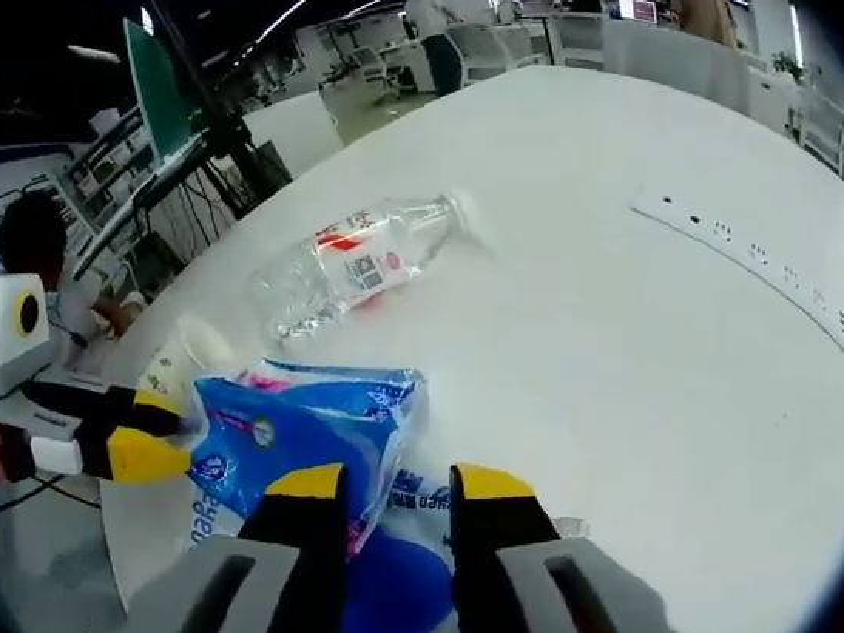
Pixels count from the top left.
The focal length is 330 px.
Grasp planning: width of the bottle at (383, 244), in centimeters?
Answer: 5.4 cm.
